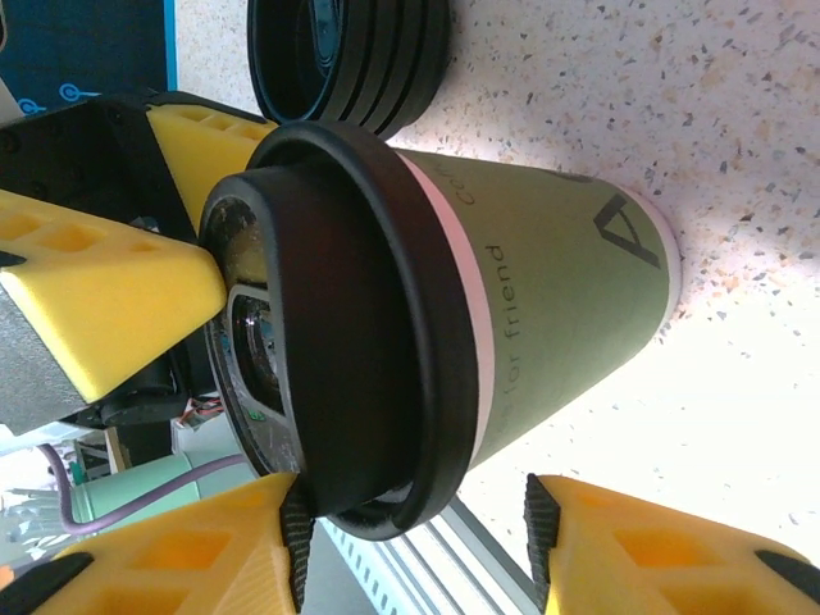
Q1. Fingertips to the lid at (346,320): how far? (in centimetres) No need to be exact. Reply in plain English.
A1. Measured at the fingertips, my distance to the lid at (346,320) is 4 centimeters.

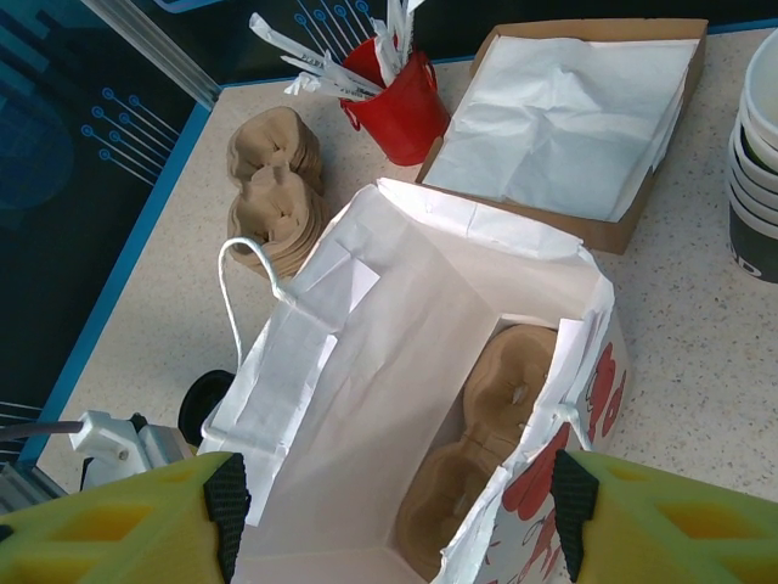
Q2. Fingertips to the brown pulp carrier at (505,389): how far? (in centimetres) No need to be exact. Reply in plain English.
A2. Measured at the fingertips, my distance to the brown pulp carrier at (505,389) is 33 centimeters.

